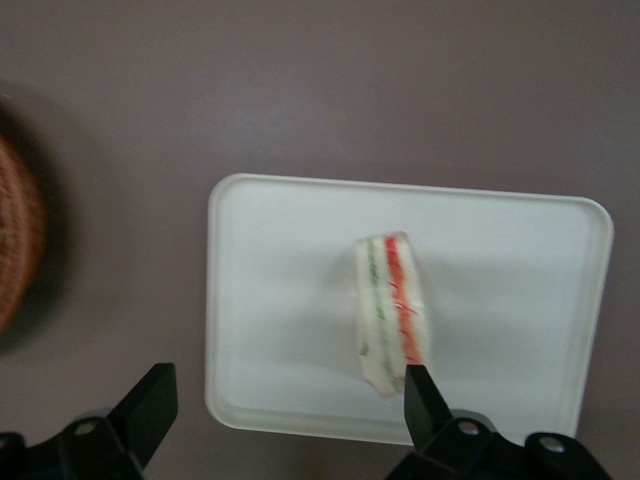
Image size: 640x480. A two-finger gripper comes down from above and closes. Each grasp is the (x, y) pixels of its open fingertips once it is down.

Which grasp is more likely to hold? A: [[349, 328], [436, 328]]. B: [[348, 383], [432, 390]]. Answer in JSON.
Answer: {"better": "A", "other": "slips"}

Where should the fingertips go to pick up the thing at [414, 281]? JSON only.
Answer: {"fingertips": [[350, 326], [435, 327]]}

